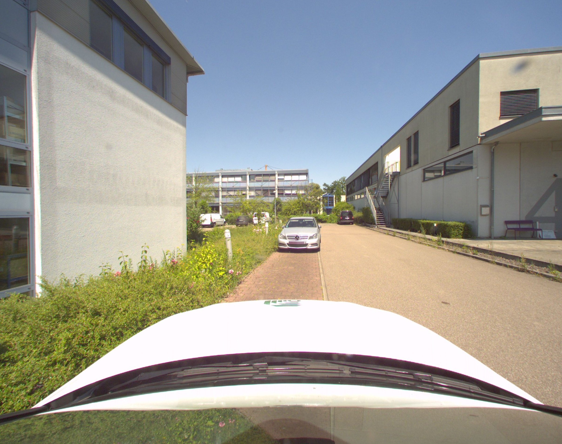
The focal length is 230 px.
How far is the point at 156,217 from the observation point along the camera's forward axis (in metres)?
8.93

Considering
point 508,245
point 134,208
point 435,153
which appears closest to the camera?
point 134,208

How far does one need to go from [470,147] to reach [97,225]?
55.3ft

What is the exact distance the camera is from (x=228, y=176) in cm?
4751

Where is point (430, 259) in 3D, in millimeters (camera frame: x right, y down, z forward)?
(4995, 1239, 7667)

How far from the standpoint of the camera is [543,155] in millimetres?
11018

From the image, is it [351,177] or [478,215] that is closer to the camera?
[478,215]

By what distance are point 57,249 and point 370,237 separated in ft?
48.7

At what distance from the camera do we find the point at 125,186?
751 cm

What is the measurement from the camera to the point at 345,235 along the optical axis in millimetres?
16199

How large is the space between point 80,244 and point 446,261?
10838 millimetres

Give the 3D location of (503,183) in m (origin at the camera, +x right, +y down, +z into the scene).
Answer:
(11.09, -1.91, 11.34)

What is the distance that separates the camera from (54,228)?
18.2 feet

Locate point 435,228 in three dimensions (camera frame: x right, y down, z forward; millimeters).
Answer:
(9106, 388, 13431)

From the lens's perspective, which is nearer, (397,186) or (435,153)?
(435,153)

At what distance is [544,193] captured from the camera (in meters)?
11.1

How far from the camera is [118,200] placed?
7249 millimetres

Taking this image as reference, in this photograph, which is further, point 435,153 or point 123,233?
point 435,153

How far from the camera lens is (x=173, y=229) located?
32.7 feet

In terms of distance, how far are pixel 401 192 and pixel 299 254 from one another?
56.1 feet

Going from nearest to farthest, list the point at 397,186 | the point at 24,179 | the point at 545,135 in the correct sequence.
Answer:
1. the point at 24,179
2. the point at 545,135
3. the point at 397,186

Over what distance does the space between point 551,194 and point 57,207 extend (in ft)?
64.0

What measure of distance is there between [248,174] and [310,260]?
4098 cm
